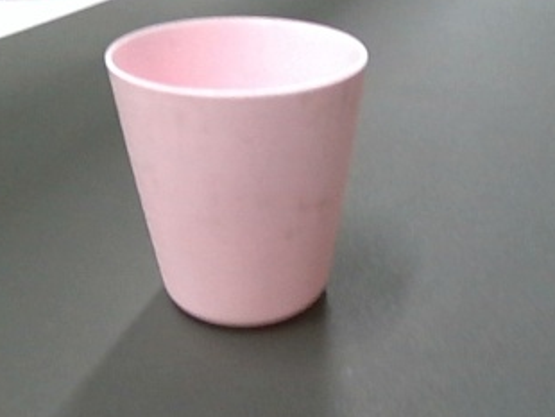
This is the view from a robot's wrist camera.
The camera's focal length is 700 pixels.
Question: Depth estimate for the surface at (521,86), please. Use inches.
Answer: 17.1

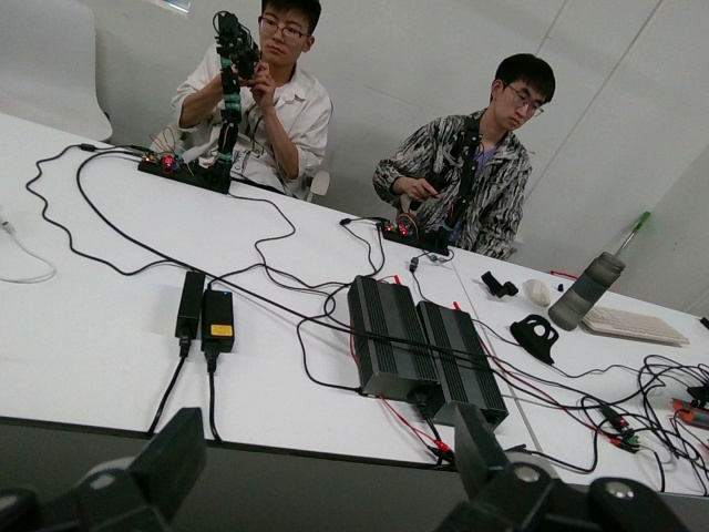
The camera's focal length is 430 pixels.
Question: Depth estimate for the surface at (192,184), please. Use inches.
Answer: 38.9

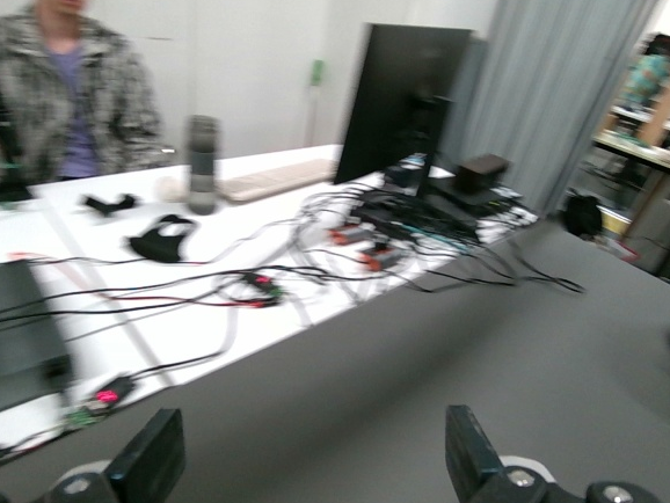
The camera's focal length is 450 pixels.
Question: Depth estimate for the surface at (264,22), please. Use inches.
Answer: 91.4

